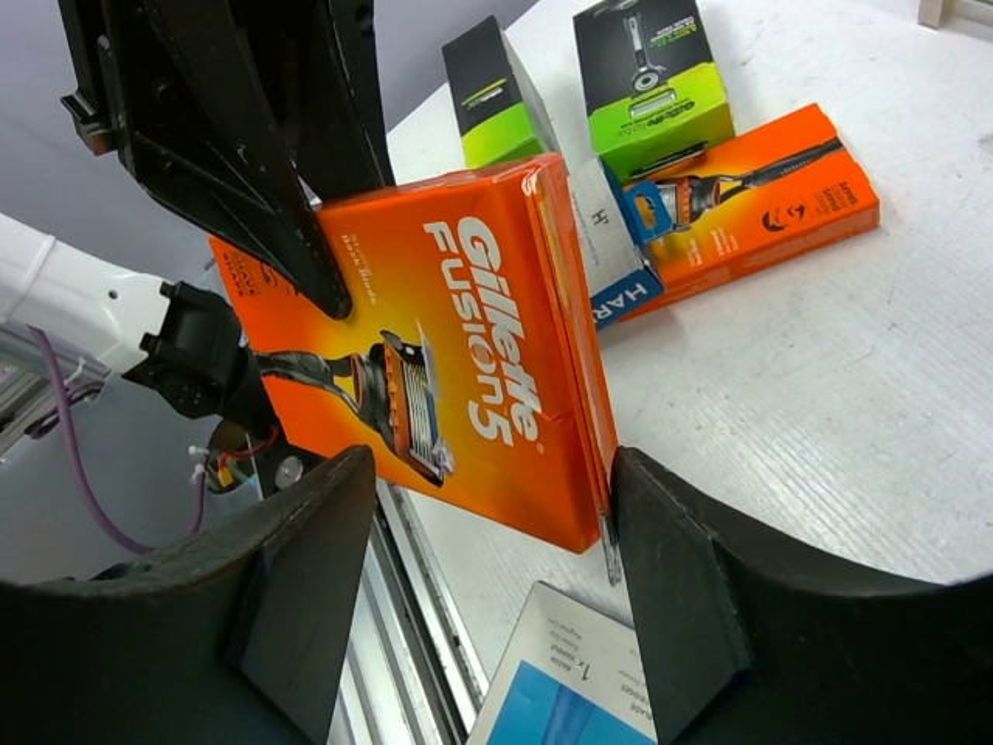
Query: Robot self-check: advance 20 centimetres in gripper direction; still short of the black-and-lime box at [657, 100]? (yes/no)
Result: yes
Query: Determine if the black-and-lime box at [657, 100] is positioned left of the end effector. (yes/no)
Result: no
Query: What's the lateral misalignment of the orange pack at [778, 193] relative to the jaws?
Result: It comes to 18.7 centimetres right.
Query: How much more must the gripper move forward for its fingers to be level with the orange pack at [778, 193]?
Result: Around 25.9 centimetres to go.
